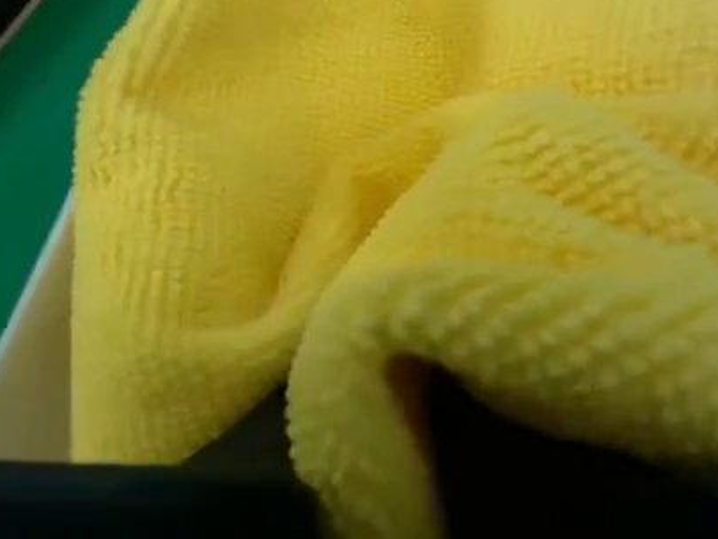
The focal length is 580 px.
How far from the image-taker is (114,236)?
82 mm

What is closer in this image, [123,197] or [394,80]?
[123,197]

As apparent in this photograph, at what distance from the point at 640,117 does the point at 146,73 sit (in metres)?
0.073

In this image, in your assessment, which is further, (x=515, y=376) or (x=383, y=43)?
(x=383, y=43)

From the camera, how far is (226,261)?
0.278 ft

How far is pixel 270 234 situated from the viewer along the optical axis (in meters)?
0.090

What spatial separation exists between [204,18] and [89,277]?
0.151 feet

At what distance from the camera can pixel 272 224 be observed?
0.091 metres

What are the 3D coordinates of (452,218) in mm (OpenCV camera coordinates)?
(11, -6, 66)

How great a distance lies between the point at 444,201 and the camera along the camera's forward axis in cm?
6.8

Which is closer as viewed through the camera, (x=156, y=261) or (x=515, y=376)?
(x=515, y=376)

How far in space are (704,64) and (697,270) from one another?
0.136 feet

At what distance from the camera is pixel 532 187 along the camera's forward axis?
6.7cm

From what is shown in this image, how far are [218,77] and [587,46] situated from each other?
0.060 meters

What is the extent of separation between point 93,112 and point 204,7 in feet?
0.083

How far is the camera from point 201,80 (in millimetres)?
93

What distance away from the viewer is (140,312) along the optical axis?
3.13 inches

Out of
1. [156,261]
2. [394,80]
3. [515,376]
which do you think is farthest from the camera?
[394,80]

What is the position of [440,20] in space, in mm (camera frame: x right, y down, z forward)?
(15, -48, 110)

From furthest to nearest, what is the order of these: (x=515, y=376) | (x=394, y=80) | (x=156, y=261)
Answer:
(x=394, y=80), (x=156, y=261), (x=515, y=376)

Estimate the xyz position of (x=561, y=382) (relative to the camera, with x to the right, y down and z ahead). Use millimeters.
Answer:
(19, 11, 57)

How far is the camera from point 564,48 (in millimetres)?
93

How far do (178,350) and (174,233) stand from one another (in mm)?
17
